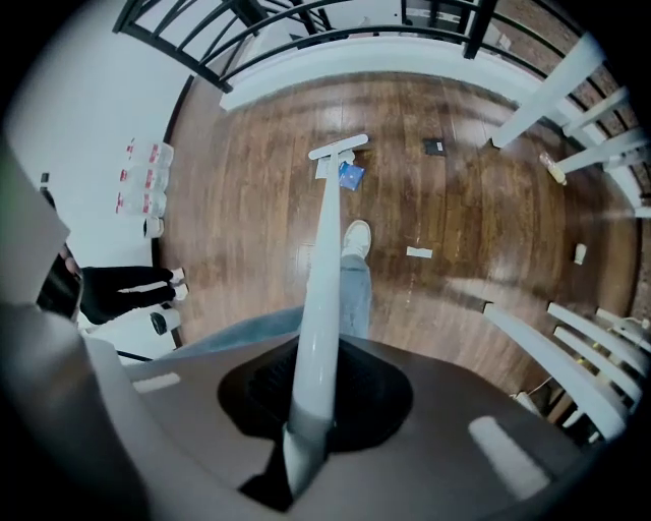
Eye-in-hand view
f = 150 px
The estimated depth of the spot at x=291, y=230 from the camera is 705 millimetres.
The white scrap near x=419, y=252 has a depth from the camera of 541 millimetres.
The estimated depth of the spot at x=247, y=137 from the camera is 735 millimetres.
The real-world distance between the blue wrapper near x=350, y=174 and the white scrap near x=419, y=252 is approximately 423 millimetres.
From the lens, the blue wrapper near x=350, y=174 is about 587 millimetres away.
